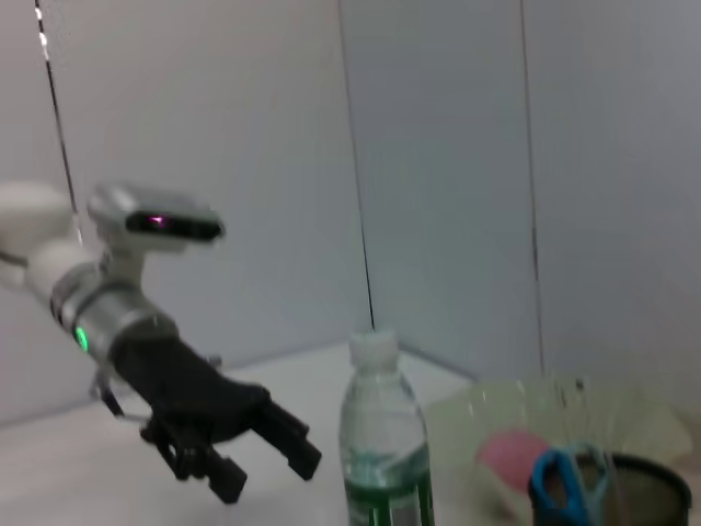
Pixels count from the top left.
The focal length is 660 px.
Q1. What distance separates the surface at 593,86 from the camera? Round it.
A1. 57 cm.

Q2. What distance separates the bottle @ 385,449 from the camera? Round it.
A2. 43 cm.

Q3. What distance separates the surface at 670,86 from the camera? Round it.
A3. 51 cm.

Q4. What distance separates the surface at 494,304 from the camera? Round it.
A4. 75 cm.

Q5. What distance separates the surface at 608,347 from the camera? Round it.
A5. 61 cm.

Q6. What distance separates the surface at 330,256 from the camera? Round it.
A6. 101 cm.

